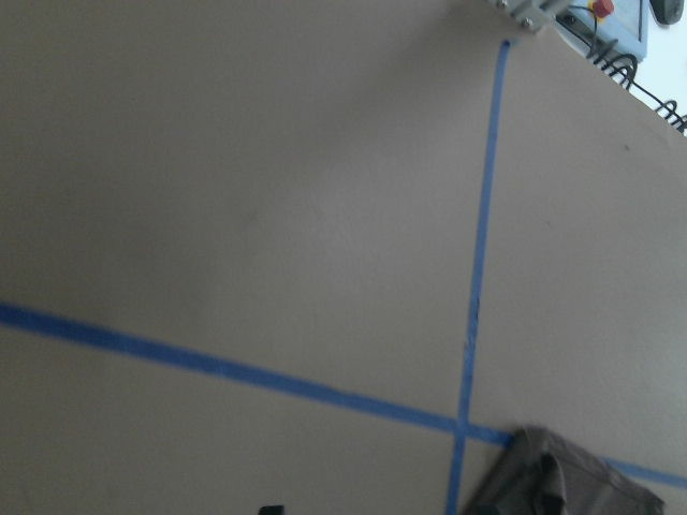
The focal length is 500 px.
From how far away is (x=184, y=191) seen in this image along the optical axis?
27.1 cm

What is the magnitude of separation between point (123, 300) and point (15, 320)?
1.77 inches

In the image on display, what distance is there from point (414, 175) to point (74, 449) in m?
0.26

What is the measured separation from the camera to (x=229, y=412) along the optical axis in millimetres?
255

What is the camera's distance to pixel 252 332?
0.889ft

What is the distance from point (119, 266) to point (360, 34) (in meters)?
0.24

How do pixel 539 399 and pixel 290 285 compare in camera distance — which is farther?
pixel 539 399

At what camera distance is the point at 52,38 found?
25.3cm

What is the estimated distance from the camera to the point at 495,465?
336 mm

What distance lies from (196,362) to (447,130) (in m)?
0.25

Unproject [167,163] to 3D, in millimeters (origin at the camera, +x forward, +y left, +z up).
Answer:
(270, 95, 52)

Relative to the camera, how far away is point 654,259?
1.638 ft

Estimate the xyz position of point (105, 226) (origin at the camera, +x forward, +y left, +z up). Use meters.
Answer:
(0.246, 0.118, 0.017)

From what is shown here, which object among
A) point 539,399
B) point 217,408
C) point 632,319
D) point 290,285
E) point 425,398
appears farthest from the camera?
point 632,319

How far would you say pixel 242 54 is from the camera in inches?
12.14

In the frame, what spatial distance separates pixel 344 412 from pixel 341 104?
200 millimetres

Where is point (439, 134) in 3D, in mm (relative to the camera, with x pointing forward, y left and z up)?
(381, -73, 96)

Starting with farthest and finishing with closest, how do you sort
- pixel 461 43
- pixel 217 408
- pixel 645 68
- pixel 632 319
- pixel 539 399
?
pixel 645 68 → pixel 632 319 → pixel 461 43 → pixel 539 399 → pixel 217 408

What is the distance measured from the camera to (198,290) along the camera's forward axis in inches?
10.31

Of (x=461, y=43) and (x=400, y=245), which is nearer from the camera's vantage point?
(x=400, y=245)

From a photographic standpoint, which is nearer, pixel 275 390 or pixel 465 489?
pixel 275 390

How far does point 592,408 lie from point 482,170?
210mm

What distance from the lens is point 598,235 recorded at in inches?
18.02
